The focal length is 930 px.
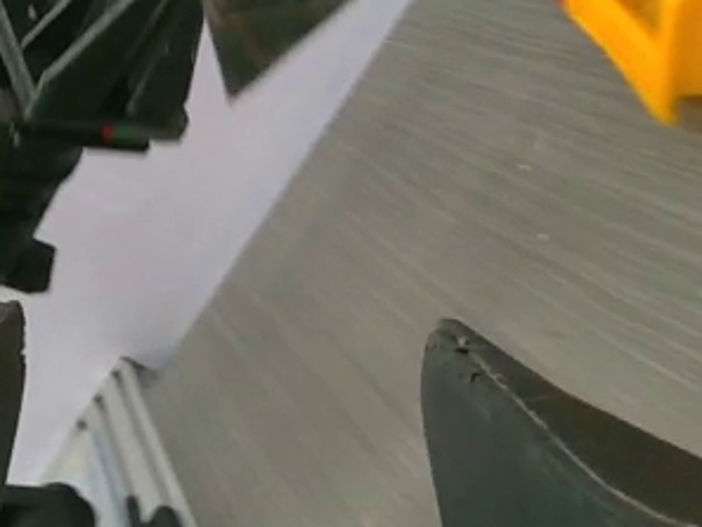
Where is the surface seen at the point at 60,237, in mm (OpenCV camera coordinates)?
(-249, -22, 771)

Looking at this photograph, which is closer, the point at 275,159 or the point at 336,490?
the point at 336,490

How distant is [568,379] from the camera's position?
455 mm

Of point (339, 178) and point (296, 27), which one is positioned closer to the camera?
point (296, 27)

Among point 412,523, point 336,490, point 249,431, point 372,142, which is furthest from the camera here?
point 372,142

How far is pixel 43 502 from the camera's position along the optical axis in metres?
0.522

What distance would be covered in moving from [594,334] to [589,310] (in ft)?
0.046

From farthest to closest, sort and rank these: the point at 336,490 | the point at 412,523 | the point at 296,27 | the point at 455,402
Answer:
the point at 336,490
the point at 412,523
the point at 296,27
the point at 455,402

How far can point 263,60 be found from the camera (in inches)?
10.03

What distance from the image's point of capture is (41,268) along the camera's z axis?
38.2 centimetres

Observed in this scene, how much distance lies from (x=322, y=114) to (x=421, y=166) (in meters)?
0.220

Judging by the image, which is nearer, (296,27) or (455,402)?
(455,402)

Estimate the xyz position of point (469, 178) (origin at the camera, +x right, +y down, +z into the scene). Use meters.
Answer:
(0.071, -0.053, 0.582)

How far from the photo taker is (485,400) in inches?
4.50

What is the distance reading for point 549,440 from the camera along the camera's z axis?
0.096m

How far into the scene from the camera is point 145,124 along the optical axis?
303 millimetres

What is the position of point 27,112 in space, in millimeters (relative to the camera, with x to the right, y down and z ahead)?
(-100, -47, 276)

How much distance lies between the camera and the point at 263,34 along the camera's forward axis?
254mm

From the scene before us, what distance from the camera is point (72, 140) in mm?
298

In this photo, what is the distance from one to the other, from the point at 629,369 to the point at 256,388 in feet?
0.967

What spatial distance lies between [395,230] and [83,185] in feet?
0.972

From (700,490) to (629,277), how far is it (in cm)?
38.6

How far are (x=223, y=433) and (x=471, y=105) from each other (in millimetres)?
285
